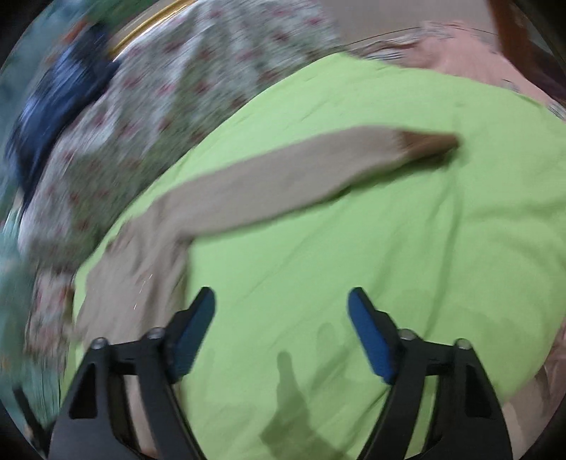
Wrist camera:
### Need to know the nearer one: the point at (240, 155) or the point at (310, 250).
The point at (310, 250), I think.

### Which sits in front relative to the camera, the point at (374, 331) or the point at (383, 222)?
The point at (374, 331) is closer to the camera.

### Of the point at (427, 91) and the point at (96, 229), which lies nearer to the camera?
The point at (427, 91), by the look of it.

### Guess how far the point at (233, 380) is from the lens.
Close to 17.0 cm.

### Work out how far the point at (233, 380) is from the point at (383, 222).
~20.6 cm

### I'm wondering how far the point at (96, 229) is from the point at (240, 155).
About 59.8 cm, straight-line.

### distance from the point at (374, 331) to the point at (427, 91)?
approx 40.8 cm

